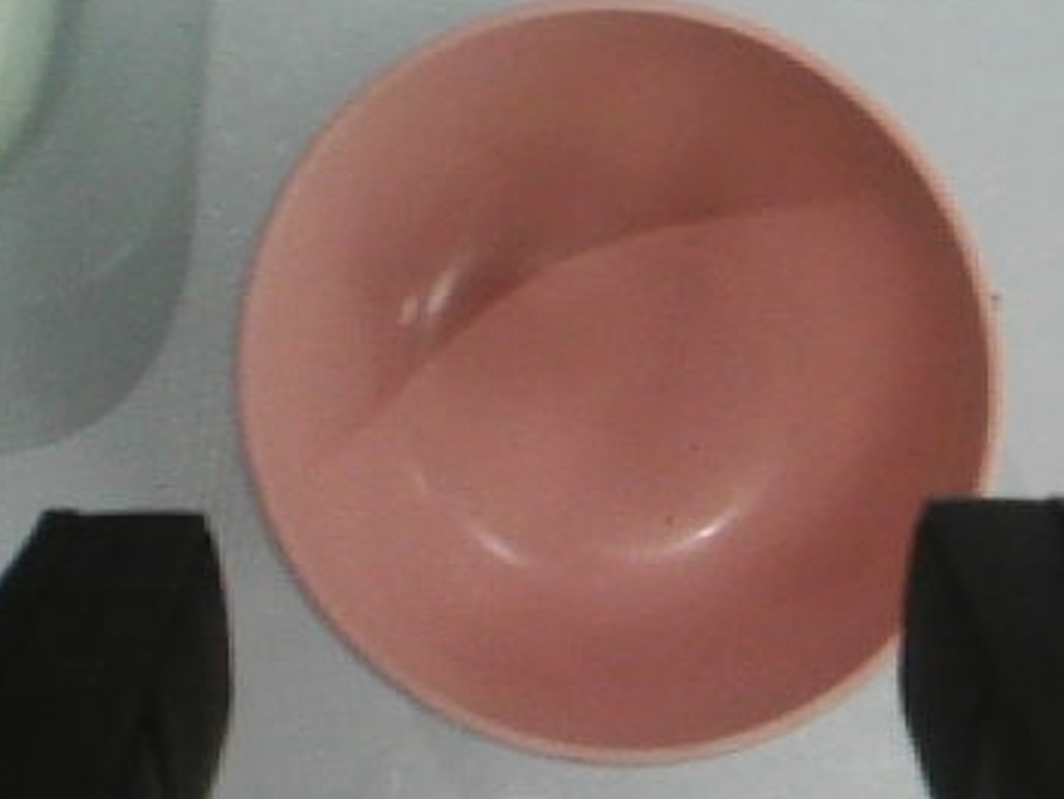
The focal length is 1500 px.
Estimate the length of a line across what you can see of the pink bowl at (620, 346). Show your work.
True size ≈ 13.1 cm
Edge pixels: (424, 698), (796, 54)
Apparent size = sqrt((796 - 424)^2 + (698 - 54)^2) = 744 px
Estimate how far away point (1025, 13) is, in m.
0.336
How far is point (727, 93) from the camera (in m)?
0.283
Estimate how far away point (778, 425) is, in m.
0.296
